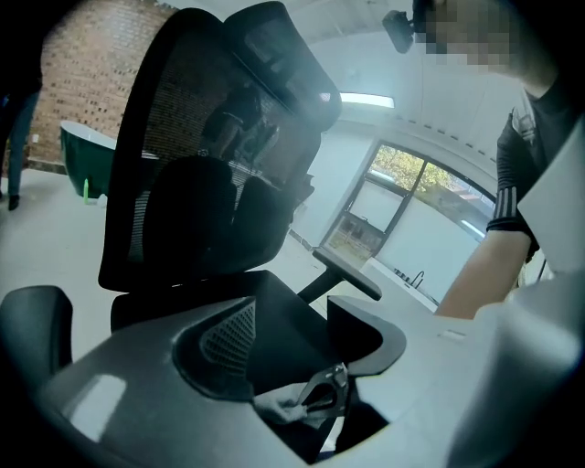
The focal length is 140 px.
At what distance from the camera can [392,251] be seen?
2.106m

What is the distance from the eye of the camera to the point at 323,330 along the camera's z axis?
13.90 inches

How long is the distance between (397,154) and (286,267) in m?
2.895

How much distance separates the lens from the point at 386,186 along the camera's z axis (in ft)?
7.294

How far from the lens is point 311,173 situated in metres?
2.875

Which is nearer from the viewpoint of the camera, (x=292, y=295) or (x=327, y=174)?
(x=292, y=295)

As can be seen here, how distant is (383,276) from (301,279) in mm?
1091

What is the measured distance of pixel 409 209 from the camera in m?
1.979

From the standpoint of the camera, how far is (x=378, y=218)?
2293 millimetres

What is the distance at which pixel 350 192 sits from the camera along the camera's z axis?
100.09 inches

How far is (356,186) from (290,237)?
1713 millimetres

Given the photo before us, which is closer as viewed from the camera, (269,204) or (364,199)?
(269,204)

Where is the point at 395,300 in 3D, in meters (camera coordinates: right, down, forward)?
(1.347, 0.915, 1.461)

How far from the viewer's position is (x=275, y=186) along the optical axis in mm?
359

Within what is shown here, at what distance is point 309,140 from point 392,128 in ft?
9.349

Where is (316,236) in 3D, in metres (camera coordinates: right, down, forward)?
(0.474, 0.106, 2.716)

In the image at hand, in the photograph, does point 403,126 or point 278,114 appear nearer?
point 278,114

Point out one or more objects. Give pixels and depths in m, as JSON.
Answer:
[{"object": "backrest", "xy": [210, 164], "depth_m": 0.220}, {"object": "dark seat", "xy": [274, 306], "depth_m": 0.373}]
